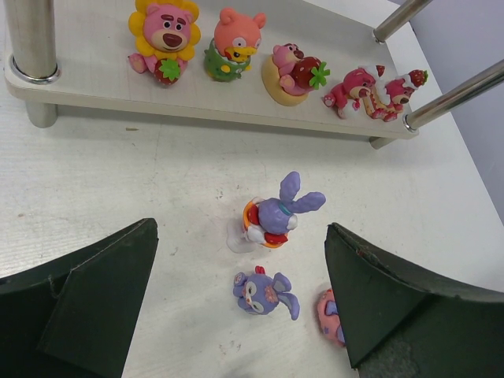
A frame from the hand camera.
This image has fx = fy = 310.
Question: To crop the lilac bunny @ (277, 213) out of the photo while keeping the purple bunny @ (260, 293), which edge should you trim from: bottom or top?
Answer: Top.

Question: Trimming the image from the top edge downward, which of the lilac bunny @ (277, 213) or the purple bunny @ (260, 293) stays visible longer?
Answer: The purple bunny.

